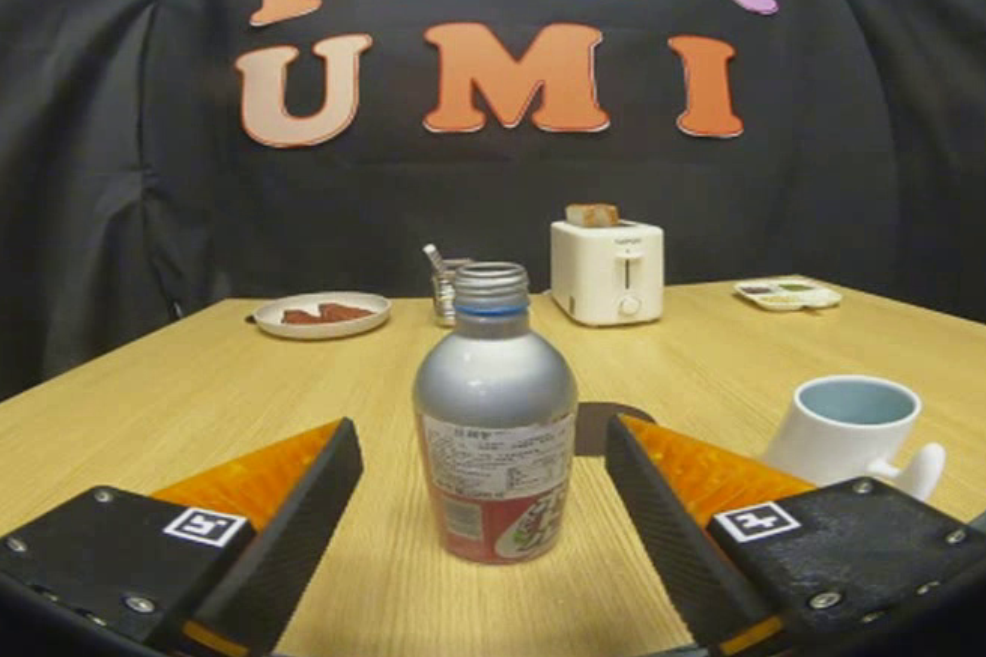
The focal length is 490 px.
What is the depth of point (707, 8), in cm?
72.2
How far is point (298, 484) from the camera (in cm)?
10.3
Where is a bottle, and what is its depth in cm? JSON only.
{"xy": [495, 420], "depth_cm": 16.2}
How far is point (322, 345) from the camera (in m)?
0.554
